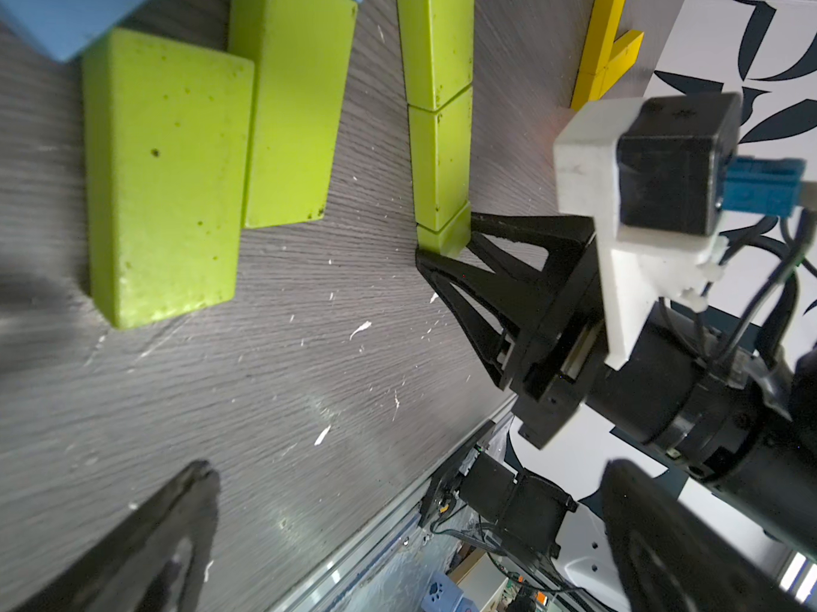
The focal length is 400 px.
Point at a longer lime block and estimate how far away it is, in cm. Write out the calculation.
Pixel: (166, 93)
Edge pixels: (152, 321), (169, 40)
Size in pixels = sqrt((169 - 152)**2 + (321 - 40)**2) = 282 px
Real size ~ 5.8 cm
Distance from the camera = focal length * real size / size in pixels = 400 * 5.8 / 282 = 8.2 cm
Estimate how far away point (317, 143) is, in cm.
11.6
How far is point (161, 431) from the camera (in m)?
0.13
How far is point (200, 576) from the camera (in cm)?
9.3
